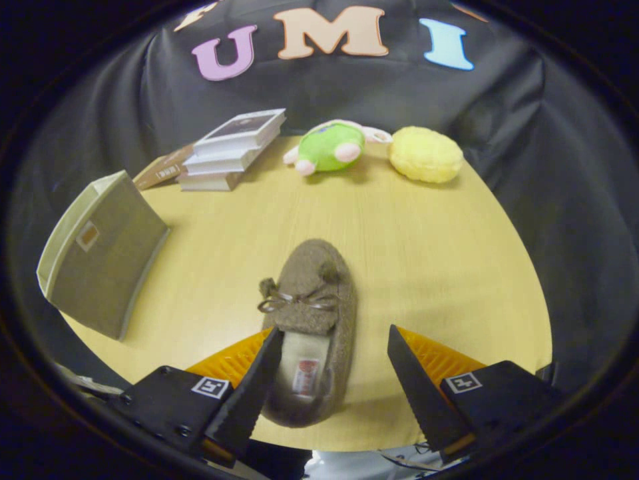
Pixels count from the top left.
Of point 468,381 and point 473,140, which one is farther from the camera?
Point 473,140.

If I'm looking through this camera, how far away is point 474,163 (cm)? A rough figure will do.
56 cm.

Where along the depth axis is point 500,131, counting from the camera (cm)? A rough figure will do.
46 cm.

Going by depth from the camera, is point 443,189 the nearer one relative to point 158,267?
No.

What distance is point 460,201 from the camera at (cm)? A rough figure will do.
36 cm.

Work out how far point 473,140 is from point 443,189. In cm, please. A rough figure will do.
41 cm.

